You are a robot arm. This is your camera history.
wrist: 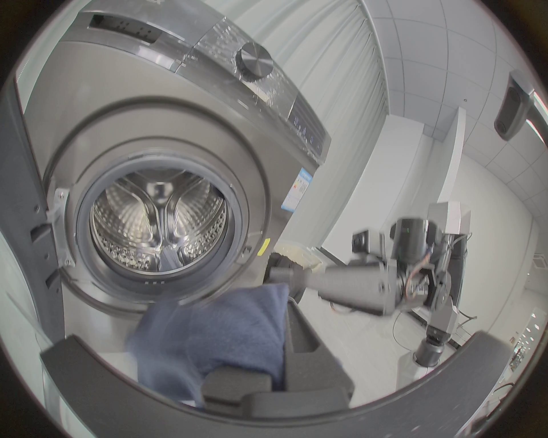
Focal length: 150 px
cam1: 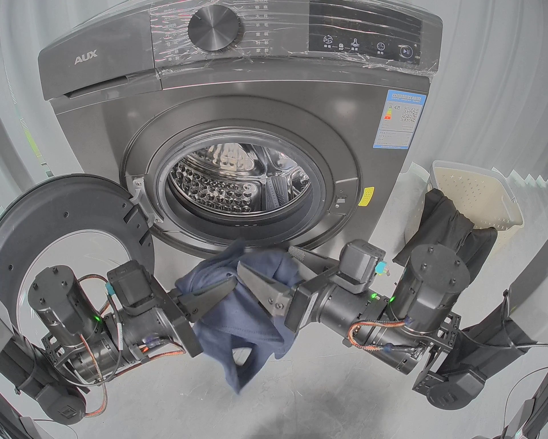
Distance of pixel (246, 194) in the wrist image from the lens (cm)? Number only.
29.4
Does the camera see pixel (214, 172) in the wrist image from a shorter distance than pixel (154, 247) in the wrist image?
Yes
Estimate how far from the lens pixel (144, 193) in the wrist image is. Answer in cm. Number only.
36.8
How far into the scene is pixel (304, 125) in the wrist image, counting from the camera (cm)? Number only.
27.6
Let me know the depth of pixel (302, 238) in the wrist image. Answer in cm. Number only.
193.9
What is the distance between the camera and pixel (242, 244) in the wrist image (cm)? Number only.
35.7
